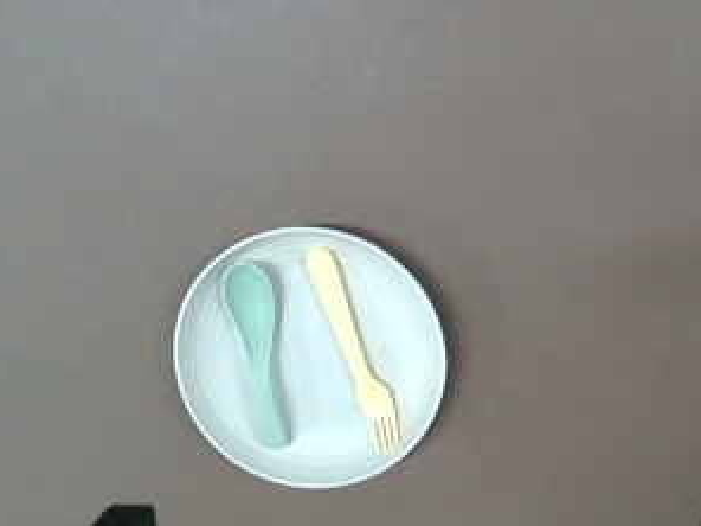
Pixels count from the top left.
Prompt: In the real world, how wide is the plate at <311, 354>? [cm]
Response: 20.1 centimeters

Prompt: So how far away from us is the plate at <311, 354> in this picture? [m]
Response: 0.685 meters

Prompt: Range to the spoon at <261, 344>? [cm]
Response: 67.5 centimeters

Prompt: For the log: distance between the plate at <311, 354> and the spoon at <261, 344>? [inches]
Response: 1.5 inches

